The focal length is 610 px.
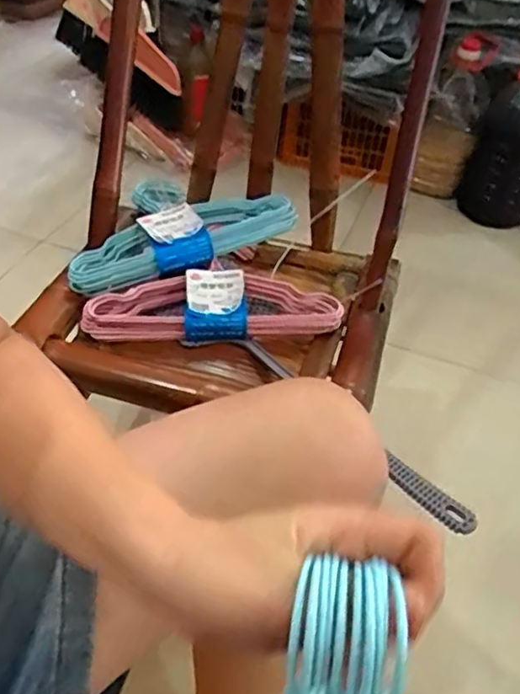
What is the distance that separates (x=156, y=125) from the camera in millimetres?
1506

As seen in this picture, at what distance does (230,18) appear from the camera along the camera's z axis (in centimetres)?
76.4

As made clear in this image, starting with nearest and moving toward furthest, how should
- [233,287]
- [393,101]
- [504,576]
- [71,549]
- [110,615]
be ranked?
[71,549] < [110,615] < [233,287] < [504,576] < [393,101]

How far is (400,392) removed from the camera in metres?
1.103

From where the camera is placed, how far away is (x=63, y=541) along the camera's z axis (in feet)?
0.986

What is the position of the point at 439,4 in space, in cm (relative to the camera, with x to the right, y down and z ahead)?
(18.7, -35.6, 66.0)

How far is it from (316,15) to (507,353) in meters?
0.704

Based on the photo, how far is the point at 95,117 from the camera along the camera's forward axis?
5.377 feet

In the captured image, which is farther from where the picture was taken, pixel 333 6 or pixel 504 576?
pixel 504 576

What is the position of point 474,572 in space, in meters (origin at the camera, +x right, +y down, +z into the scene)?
(0.308, 0.325, 0.871)

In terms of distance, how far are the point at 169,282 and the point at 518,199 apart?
1.031 metres

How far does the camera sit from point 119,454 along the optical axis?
12.43 inches

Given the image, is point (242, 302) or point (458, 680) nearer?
point (242, 302)

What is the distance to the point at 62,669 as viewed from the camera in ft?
1.332

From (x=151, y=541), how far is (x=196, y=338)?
43.9 centimetres

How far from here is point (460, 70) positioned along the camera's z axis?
1.361 meters

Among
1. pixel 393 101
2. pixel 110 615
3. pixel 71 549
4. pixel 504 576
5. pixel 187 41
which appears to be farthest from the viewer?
pixel 187 41

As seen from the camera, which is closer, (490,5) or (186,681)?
(186,681)

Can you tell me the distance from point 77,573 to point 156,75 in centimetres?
135.3

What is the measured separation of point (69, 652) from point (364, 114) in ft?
4.281

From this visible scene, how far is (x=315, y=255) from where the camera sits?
2.682ft

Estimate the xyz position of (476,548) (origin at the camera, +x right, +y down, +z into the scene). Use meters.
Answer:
(0.322, 0.302, 0.903)

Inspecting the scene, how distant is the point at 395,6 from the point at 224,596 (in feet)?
4.715
